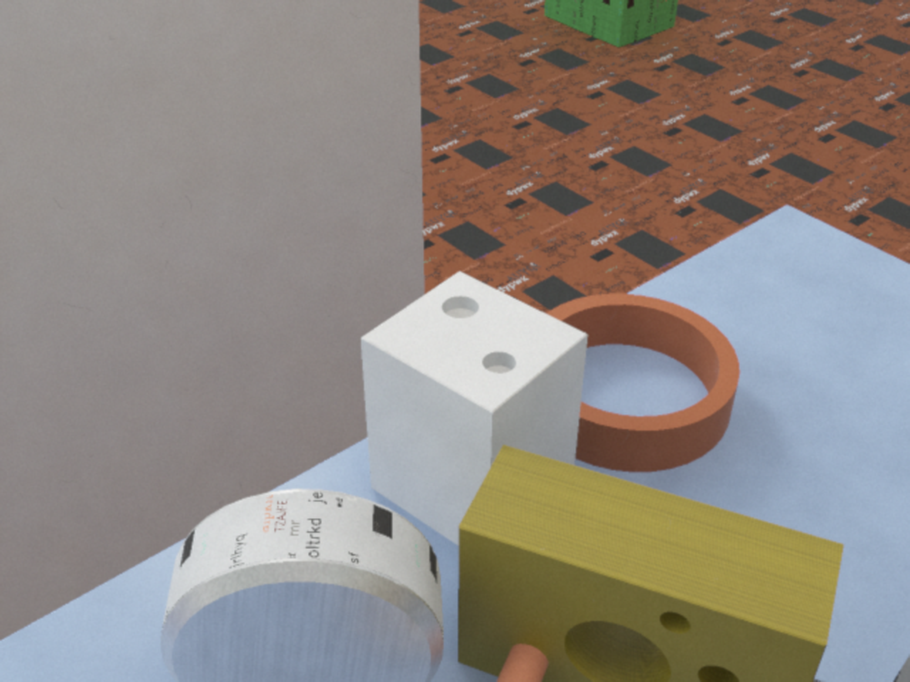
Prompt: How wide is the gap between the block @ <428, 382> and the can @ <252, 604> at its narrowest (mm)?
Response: about 41 mm

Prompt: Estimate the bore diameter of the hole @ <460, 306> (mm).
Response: about 14 mm

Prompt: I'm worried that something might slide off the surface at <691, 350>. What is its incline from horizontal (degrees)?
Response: about 90°

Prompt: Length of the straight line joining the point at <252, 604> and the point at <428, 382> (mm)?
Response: about 103 mm

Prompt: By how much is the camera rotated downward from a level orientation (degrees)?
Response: about 39°

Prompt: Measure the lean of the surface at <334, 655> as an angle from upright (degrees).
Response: about 0°

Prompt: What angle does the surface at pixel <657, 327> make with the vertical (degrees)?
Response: about 0°

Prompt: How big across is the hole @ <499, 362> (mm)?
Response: about 12 mm

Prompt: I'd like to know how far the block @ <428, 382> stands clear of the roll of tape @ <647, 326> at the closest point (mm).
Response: about 12 mm

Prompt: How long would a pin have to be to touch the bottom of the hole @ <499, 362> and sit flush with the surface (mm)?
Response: about 7 mm

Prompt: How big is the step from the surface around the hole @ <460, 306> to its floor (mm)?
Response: about 6 mm

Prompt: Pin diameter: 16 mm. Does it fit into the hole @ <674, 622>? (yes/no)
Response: no

